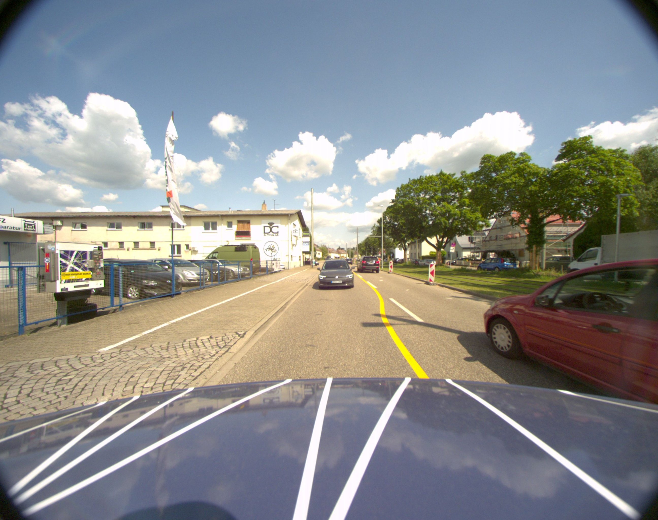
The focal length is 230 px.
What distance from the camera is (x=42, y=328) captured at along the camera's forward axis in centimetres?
559

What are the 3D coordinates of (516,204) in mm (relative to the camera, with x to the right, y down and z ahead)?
(14140, -4391, 17508)

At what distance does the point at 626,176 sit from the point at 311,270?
86.9 ft

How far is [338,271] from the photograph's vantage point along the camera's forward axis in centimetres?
1173

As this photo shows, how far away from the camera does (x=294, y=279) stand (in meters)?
17.2

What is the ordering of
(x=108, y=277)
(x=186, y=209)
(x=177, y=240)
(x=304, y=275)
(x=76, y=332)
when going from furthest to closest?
(x=186, y=209) > (x=177, y=240) > (x=304, y=275) > (x=108, y=277) > (x=76, y=332)

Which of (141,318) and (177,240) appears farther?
(177,240)

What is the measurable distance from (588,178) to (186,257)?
38.7m

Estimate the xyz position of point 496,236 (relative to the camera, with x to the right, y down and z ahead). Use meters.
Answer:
(30.18, -4.74, 42.00)

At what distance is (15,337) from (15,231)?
35.9 feet

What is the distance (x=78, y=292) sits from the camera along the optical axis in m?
5.03

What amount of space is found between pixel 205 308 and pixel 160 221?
100 feet

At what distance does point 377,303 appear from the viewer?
814cm

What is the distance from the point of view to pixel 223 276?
14.4 meters

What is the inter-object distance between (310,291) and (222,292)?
13.2 ft

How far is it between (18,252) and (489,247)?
5577 cm

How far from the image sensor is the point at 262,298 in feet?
30.8

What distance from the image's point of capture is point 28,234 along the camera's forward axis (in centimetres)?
1098

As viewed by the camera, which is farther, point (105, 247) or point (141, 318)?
point (105, 247)

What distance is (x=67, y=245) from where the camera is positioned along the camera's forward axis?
30.9 m

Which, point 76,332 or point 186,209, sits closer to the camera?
point 76,332

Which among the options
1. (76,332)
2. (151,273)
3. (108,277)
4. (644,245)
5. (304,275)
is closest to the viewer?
(76,332)

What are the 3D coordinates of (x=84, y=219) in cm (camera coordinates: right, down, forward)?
(-3274, -571, 3084)
